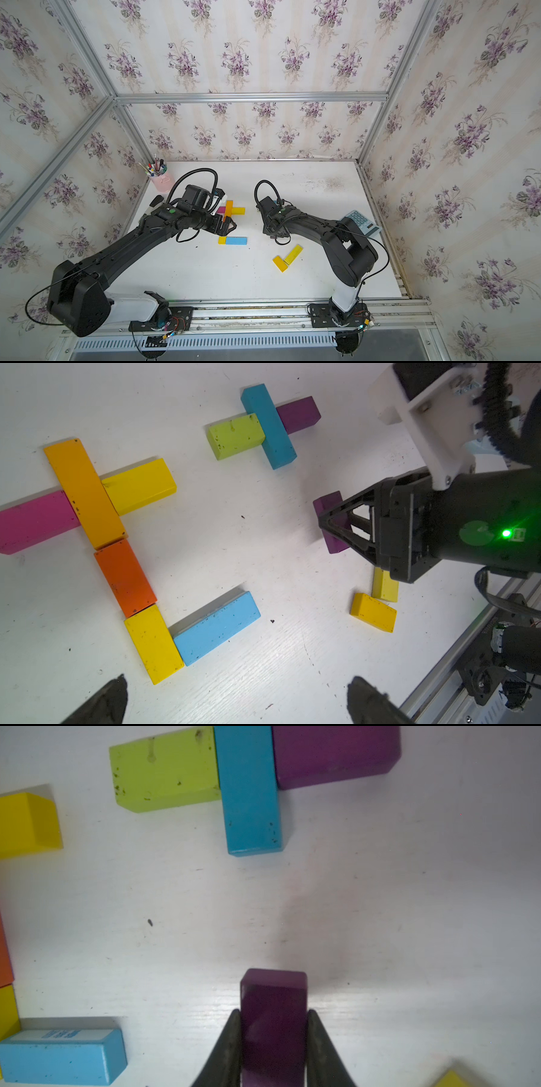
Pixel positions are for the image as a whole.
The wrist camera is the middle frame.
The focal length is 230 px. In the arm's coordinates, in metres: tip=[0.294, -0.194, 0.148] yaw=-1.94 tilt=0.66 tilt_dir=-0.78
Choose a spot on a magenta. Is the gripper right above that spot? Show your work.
Magenta: pixel (30, 522)
Going straight down, the gripper lands at: (197, 636)
Error right in the image ≈ -0.138 m
Error up in the image ≈ 0.093 m
Image right, in the arm's axes = (cos(yaw), sin(yaw)) = (cos(-1.94), sin(-1.94)) = (-0.361, -0.933)
Image up, in the arm's axes = (-sin(yaw), cos(yaw)) = (0.933, -0.361)
Move = error right × image right + error up × image up = -0.138 × (-0.361, -0.933) + 0.093 × (0.933, -0.361) = (0.137, 0.095) m
New position = tip + move = (0.294, -0.194) + (0.137, 0.095) = (0.431, -0.099) m
Length of the move = √(0.137² + 0.095²) = 0.167 m
Lined up (within 0.02 m)? 0.167 ≥ 0.02, so no
